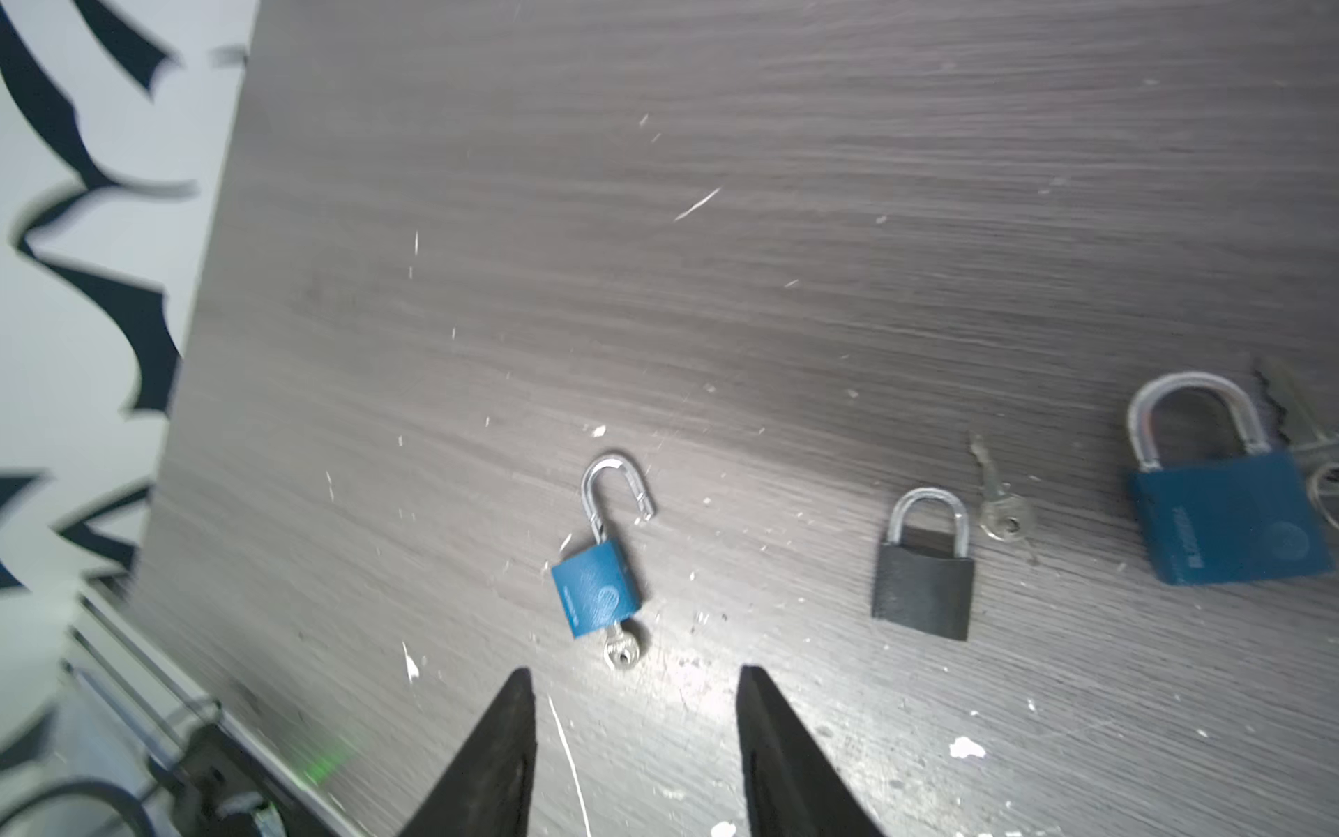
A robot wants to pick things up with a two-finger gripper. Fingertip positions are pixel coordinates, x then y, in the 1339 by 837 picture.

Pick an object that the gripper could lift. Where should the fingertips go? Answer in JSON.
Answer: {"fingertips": [[847, 541], [1004, 571]]}

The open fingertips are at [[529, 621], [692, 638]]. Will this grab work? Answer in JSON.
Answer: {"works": false, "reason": "slips"}

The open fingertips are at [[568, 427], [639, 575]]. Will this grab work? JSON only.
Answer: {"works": false, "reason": "finger_hits_object"}

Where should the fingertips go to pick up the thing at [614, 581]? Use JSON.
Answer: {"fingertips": [[554, 605], [651, 562]]}

